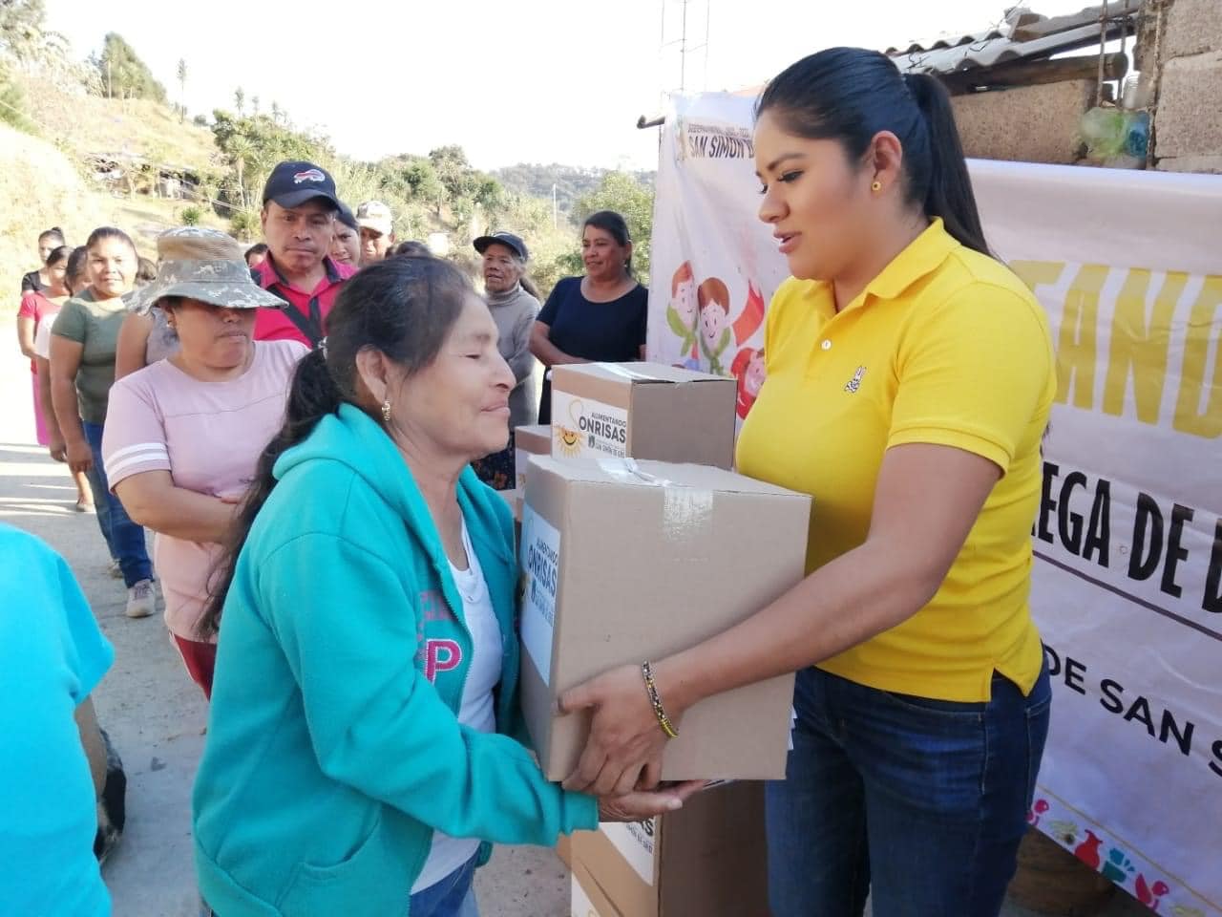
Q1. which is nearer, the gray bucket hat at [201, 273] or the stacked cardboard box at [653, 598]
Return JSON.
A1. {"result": "stacked cardboard box"}

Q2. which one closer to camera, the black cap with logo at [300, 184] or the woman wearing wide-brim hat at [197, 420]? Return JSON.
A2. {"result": "woman wearing wide-brim hat"}

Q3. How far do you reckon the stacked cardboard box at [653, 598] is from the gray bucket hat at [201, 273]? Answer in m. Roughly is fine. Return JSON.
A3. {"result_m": 1.3}

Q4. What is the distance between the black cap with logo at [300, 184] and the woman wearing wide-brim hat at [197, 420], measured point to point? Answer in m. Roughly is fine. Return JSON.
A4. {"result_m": 0.9}

